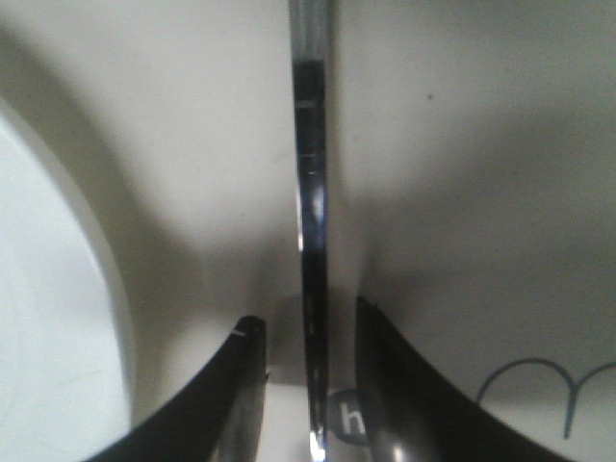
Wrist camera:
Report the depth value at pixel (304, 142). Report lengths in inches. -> Roughly 4.5 in
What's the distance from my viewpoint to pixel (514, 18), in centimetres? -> Roughly 10.7 cm
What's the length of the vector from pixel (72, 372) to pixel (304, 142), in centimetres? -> Roughly 9.1 cm
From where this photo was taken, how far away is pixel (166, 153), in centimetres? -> Roughly 12.1 cm
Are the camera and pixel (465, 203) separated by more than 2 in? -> Yes
